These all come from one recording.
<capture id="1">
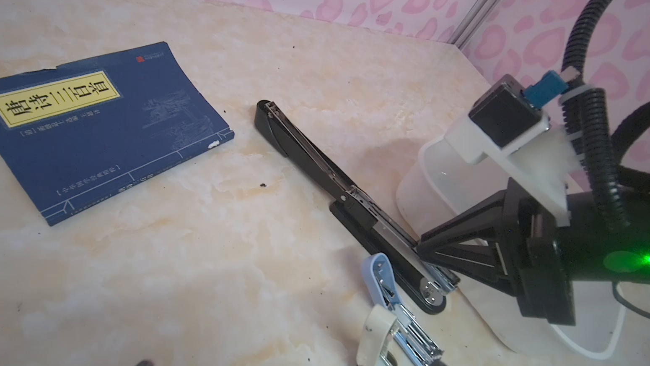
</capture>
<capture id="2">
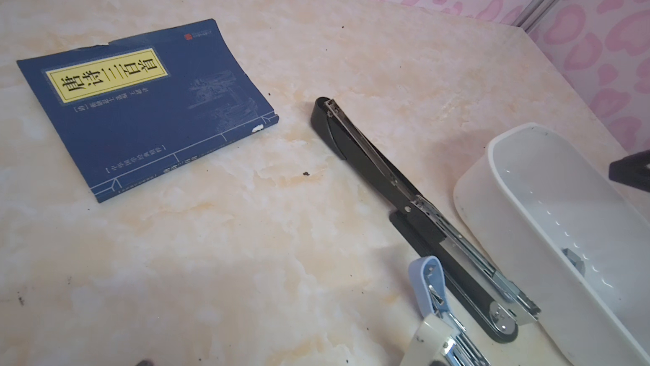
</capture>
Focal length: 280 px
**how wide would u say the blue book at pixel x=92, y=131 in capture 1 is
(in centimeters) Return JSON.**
{"value_cm": 18.3}

